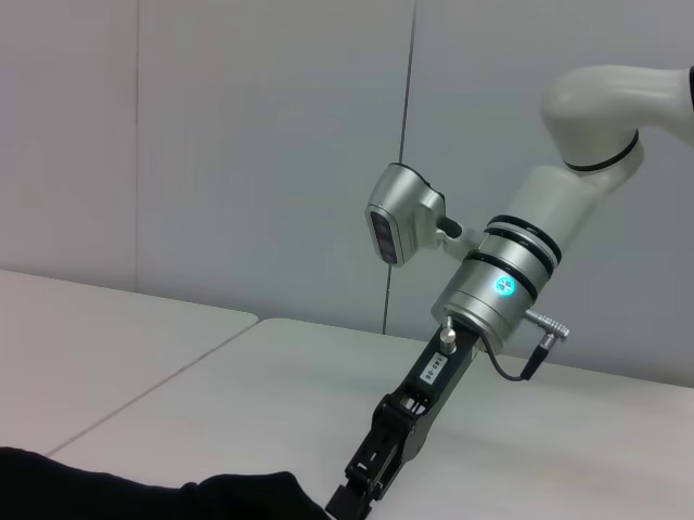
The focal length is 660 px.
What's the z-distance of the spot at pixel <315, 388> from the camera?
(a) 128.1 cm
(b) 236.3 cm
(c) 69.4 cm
c
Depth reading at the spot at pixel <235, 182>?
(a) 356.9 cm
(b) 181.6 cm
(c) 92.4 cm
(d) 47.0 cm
c
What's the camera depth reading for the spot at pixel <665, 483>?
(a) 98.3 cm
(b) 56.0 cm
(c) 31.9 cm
b
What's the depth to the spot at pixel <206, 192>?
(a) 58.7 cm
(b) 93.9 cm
b
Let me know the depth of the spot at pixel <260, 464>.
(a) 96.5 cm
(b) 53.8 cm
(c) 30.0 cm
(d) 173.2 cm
b
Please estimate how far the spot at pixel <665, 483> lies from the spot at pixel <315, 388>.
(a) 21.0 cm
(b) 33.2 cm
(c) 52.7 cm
b
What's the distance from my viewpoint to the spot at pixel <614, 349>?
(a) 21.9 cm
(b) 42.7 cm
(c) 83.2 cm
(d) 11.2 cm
c
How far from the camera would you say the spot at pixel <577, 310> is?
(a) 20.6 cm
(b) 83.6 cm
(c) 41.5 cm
b
